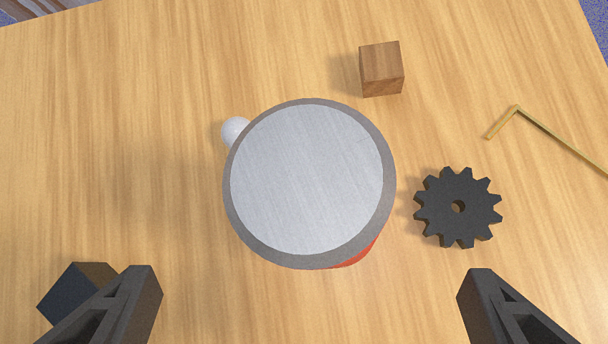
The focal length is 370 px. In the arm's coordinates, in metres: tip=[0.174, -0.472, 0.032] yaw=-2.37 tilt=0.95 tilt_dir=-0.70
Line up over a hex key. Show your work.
Hex key: pixel (548, 132)
Where the gripper would land, going straight down: (335, 273)
Gap right in the picture ≈ 0.132 m
Gap up in the picture ≈ 0.085 m
Picture right, in the arm's axes = (cos(yaw), sin(yaw)) = (cos(-2.37), sin(-2.37)) = (-0.717, -0.697)
Picture up, in the arm's axes = (-sin(yaw), cos(yaw)) = (0.697, -0.717)
Move = gap right · picture right + gap up · picture up = 0.132 · (-0.717, -0.697) + 0.085 · (0.697, -0.717) = (-0.035, -0.153) m
Goal = tip + move = (0.174, -0.472) + (-0.035, -0.153) = (0.139, -0.625) m
Distance to move = √((-0.035)² + (-0.153)²) = 0.157 m
Lined up before moving (within 0.02 m)? 0.157 ≥ 0.02, so no
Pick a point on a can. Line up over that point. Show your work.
Can: pixel (310, 184)
Where the gripper would land, going straight down: (335, 273)
Gap right in the picture ≈ 0.002 m
Gap up in the picture ≈ 0.028 m
Picture right, in the arm's axes = (cos(yaw), sin(yaw)) = (cos(-2.37), sin(-2.37)) = (-0.717, -0.697)
Picture up, in the arm's axes = (-sin(yaw), cos(yaw)) = (0.697, -0.717)
Move = gap right · picture right + gap up · picture up = 0.002 · (-0.717, -0.697) + 0.028 · (0.697, -0.717) = (0.018, -0.021) m
Goal = tip + move = (0.174, -0.472) + (0.018, -0.021) = (0.192, -0.493) m
Distance to move = √(0.018² + (-0.021)²) = 0.028 m
Lined up before moving (within 0.02 m)? 0.028 ≥ 0.02, so no
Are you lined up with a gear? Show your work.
Gear: pixel (468, 205)
Where the gripper would land, going straight down: (335, 273)
Gap right in the picture ≈ 0.078 m
Gap up in the picture ≈ 0.040 m
Picture right, in the arm's axes = (cos(yaw), sin(yaw)) = (cos(-2.37), sin(-2.37)) = (-0.717, -0.697)
Picture up, in the arm's axes = (-sin(yaw), cos(yaw)) = (0.697, -0.717)
Move = gap right · picture right + gap up · picture up = 0.078 · (-0.717, -0.697) + 0.040 · (0.697, -0.717) = (-0.028, -0.083) m
Goal = tip + move = (0.174, -0.472) + (-0.028, -0.083) = (0.146, -0.555) m
Distance to move = √((-0.028)² + (-0.083)²) = 0.088 m
Lined up (within 0.02 m)? 0.088 ≥ 0.02, so no
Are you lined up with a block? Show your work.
Block: pixel (381, 69)
Where the gripper would land, going straight down: (335, 273)
Gap right in the picture ≈ 0.031 m
Gap up in the picture ≈ 0.123 m
Picture right, in the arm's axes = (cos(yaw), sin(yaw)) = (cos(-2.37), sin(-2.37)) = (-0.717, -0.697)
Picture up, in the arm's axes = (-sin(yaw), cos(yaw)) = (0.697, -0.717)
Move = gap right · picture right + gap up · picture up = 0.031 · (-0.717, -0.697) + 0.123 · (0.697, -0.717) = (0.064, -0.110) m
Goal = tip + move = (0.174, -0.472) + (0.064, -0.110) = (0.238, -0.582) m
Distance to move = √(0.064² + (-0.110)²) = 0.127 m
Lined up (within 0.02 m)? 0.127 ≥ 0.02, so no
